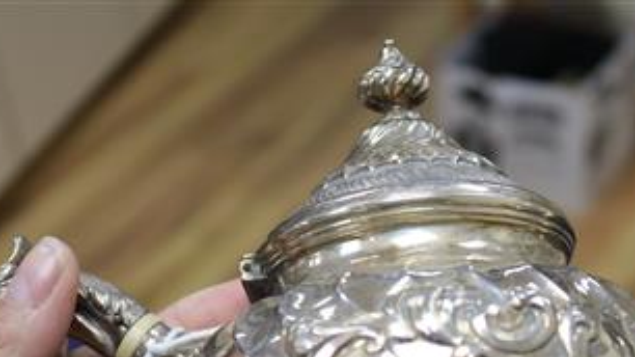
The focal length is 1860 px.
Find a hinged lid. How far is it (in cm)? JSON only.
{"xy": [405, 181], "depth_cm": 52.3}
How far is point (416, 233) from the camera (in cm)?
52.0
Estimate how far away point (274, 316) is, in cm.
51.0
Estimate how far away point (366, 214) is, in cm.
51.9
